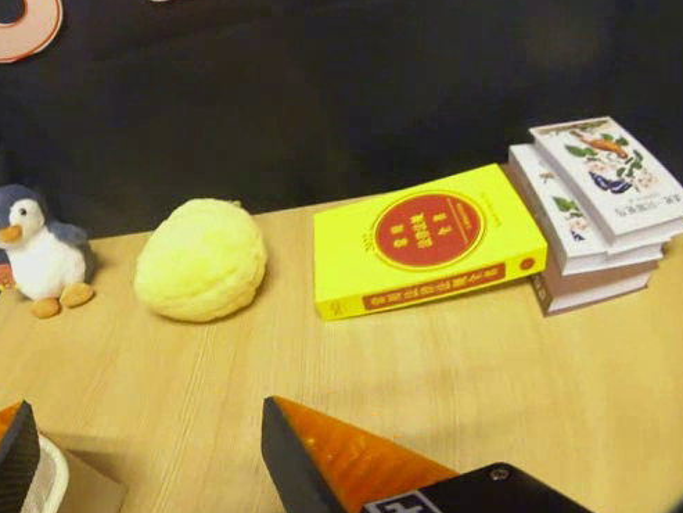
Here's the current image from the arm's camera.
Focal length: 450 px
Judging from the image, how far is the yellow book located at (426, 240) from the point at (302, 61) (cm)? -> 33.7cm
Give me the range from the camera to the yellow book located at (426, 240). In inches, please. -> 20.2in
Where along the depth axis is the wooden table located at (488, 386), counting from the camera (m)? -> 0.420m
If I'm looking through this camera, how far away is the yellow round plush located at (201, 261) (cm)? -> 48.1cm
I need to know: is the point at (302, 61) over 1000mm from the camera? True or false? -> False
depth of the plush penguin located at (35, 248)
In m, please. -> 0.530m
